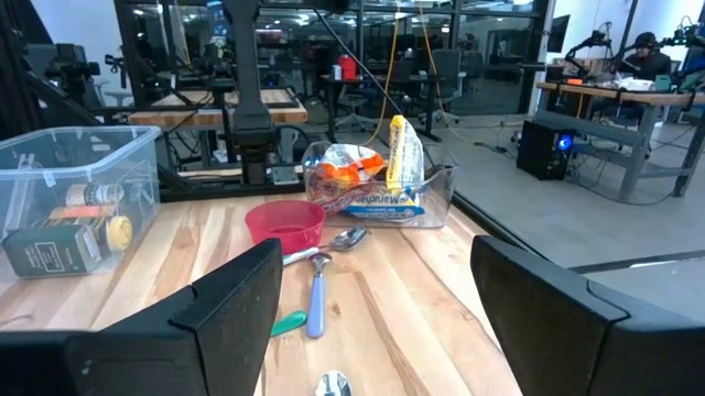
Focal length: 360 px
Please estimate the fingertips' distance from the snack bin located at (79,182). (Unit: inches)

17.6

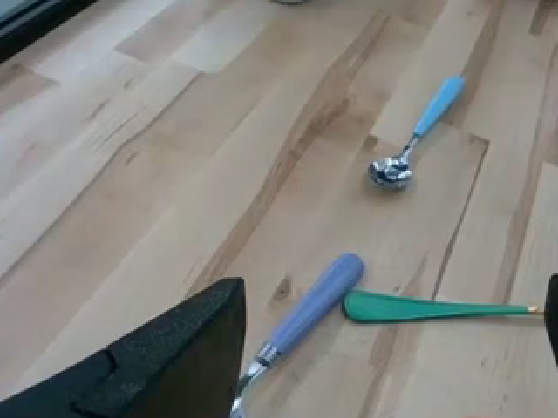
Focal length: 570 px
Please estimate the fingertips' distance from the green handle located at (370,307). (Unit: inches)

8.8

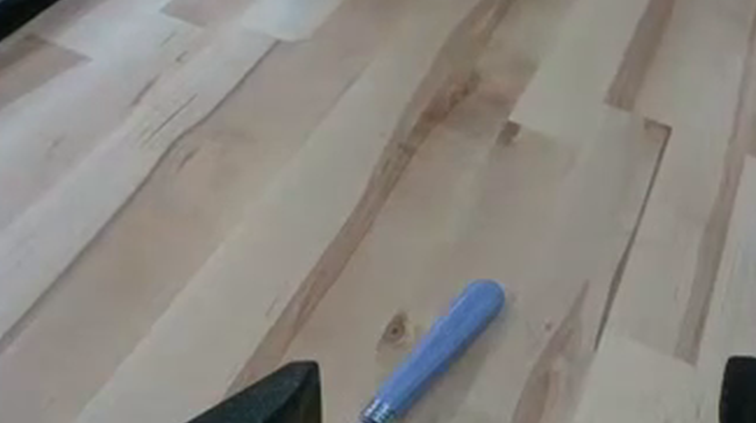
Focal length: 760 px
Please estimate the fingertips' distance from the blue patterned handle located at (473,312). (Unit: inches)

8.7

